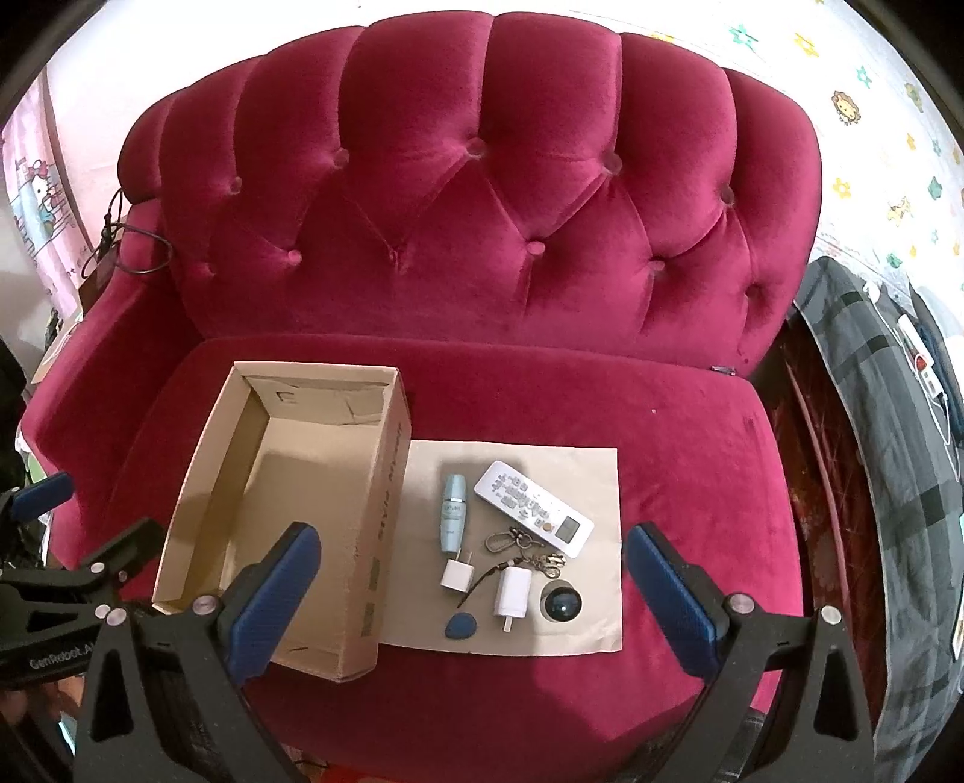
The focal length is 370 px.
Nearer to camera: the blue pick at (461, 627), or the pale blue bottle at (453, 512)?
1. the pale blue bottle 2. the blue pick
2. the blue pick
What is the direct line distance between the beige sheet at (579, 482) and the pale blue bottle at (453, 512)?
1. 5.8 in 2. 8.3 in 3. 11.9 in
1. 5.8 in
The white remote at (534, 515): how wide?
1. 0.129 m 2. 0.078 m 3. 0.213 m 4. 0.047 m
4. 0.047 m
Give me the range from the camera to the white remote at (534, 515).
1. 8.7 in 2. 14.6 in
2. 14.6 in
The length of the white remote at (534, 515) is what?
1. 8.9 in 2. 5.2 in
2. 5.2 in
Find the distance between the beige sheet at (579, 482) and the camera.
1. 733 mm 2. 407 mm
2. 407 mm
